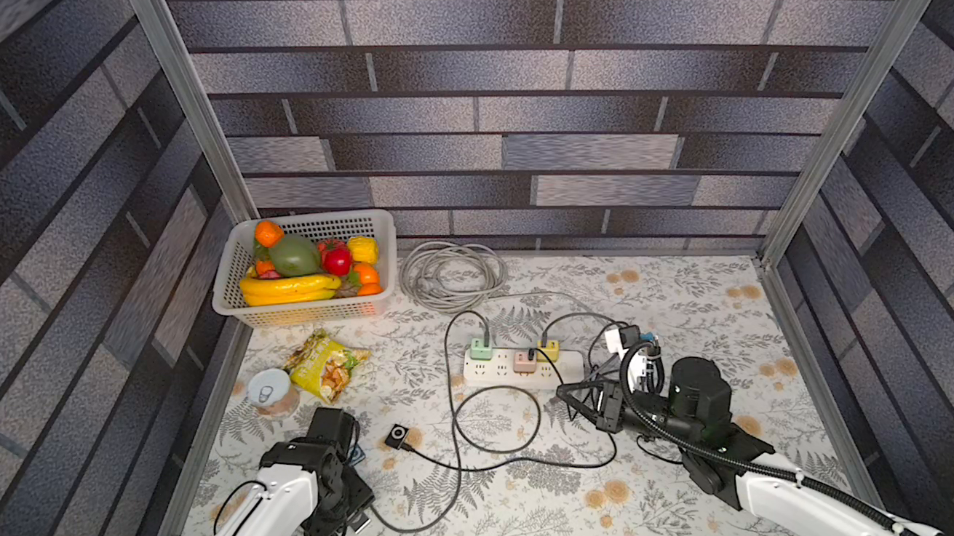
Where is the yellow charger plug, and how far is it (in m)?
(552, 348), 0.983 m
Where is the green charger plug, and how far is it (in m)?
(479, 352), 0.989 m
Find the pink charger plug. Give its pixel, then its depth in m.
(524, 366), 0.987 m
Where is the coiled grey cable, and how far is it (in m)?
(448, 278), 1.194 m
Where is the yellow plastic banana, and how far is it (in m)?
(260, 290), 1.065 m
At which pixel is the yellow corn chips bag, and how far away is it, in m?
(318, 364), 0.993 m
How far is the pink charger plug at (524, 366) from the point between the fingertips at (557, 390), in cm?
21.8
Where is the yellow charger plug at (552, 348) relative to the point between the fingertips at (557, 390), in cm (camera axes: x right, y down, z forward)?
1.7, -4.2, 21.2
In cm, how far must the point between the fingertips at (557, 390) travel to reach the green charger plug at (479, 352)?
25.1
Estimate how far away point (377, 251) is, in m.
1.193
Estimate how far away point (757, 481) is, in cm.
57.0
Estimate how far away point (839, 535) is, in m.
0.497
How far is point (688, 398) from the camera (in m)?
0.631
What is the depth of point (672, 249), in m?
1.275
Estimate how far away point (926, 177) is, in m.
0.823
